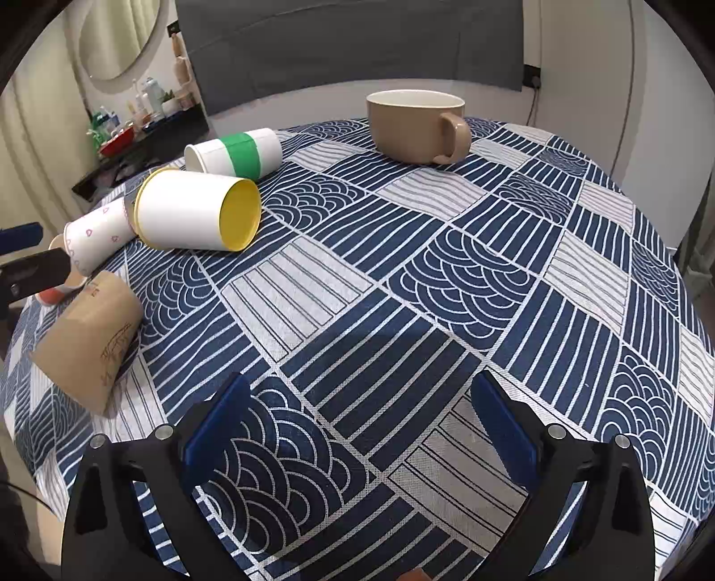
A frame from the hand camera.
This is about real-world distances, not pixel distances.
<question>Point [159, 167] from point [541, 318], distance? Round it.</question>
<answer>The distance is about 67cm.</answer>
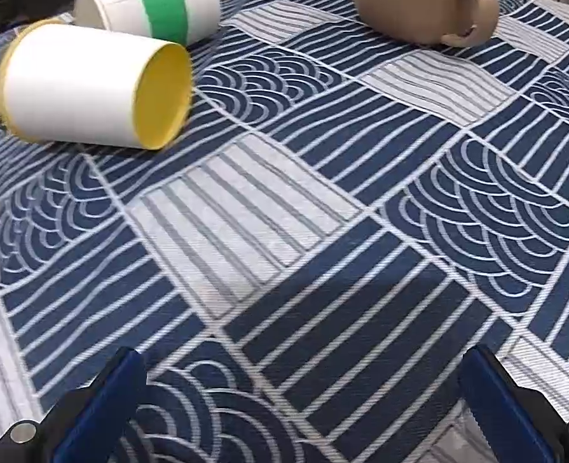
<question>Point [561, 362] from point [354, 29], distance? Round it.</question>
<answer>The distance is about 26cm.</answer>
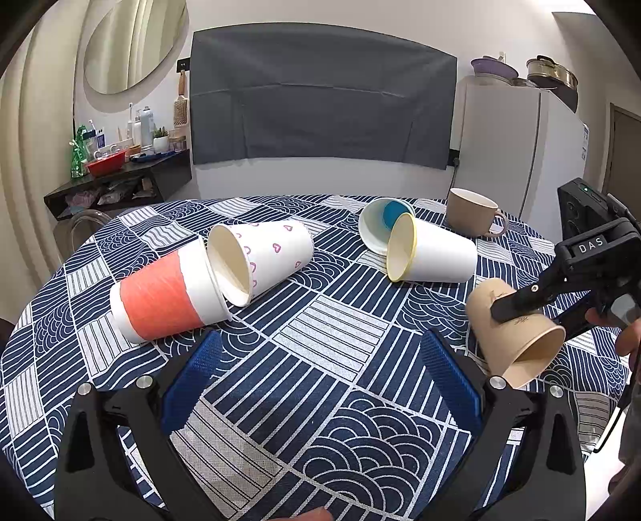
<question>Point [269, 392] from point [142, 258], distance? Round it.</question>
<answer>The distance is about 25cm.</answer>
